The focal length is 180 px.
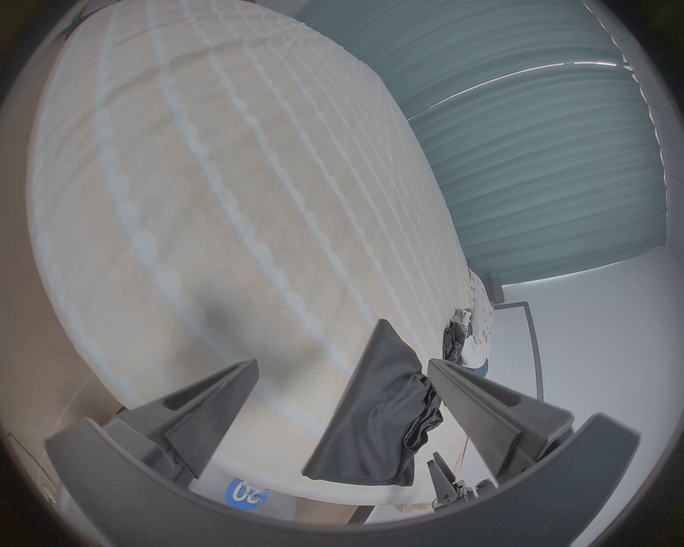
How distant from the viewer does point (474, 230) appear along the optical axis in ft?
4.534

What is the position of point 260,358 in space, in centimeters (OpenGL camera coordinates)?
(-6.7, -7.1, -13.9)

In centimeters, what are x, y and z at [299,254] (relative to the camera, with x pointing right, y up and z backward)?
(-4.4, 1.9, -18.7)

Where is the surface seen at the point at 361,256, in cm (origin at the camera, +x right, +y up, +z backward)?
(2.9, 2.4, -26.6)

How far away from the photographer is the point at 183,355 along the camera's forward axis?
9.8 cm

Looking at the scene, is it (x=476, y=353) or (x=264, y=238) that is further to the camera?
(x=476, y=353)

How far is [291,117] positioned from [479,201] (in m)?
1.605

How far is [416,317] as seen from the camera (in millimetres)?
372

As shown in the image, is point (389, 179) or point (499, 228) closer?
point (389, 179)

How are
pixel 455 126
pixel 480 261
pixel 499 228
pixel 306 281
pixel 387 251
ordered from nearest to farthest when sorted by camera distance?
pixel 306 281
pixel 387 251
pixel 455 126
pixel 499 228
pixel 480 261

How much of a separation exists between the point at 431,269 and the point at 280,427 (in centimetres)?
51.3

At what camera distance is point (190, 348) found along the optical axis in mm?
102

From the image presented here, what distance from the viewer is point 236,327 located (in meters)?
0.130

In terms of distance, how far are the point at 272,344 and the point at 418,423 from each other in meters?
0.323

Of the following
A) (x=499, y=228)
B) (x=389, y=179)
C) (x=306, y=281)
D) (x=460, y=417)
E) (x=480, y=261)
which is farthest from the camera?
(x=480, y=261)

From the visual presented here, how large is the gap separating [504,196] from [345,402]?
1.732 metres

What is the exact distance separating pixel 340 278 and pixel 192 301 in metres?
0.157

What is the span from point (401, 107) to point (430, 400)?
1.753 meters

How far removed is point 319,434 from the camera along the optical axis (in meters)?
0.159

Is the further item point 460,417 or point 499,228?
point 499,228

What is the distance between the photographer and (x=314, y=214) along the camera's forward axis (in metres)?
0.213

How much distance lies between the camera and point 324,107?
0.271 m

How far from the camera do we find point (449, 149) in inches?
44.20
